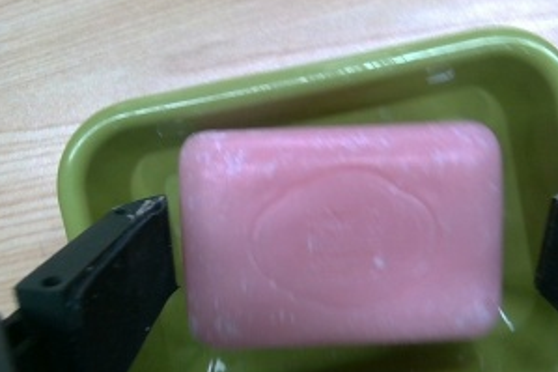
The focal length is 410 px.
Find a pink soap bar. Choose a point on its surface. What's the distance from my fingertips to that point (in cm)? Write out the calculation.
Where the fingertips would meet: at (349, 214), depth ≈ 11.2 cm
Pink soap bar: at (342, 219), depth ≈ 7.8 cm
Forward = object depth - fingertip depth = 7.8 - 11.2 = -3.4 cm
Right of the fingertips ≈ -0.4 cm
Down from the fingertips ≈ 0.0 cm
Total distance = sqrt(forward^2 + right^2 + down^2) = sqrt((-3.4)^2 + (-0.4)^2 + 0.0^2) = 3.4 cm
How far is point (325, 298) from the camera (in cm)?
8.0
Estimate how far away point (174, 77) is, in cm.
13.2
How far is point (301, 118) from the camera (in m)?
0.118
